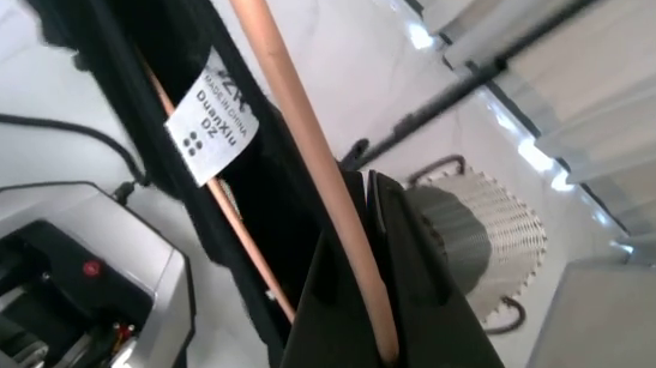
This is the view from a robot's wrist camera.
Depth estimate for pixel (94, 152), please. Tell me briefly.
=> 39.4 inches, roughly.
Say the depth of pixel (585, 52). Tell me briefly.
=> About 47.5 inches.
am i right that pixel (413, 19) is further from camera than pixel (106, 203)
(yes/no)
=> yes
How far from the camera would you say pixel (229, 367) is? Tell me briefly.
=> About 39.1 inches.
From where this photo was taken, how far away is pixel (569, 192)? Tell me briefly.
=> Pixel (569, 192) sits about 59.9 inches away.
From the camera, how far is pixel (513, 285)? Tell me briefly.
=> Depth: 32.3 inches.
How far is pixel (106, 203) to pixel (94, 152)? Tell me briefly.
=> Close to 12.3 inches.
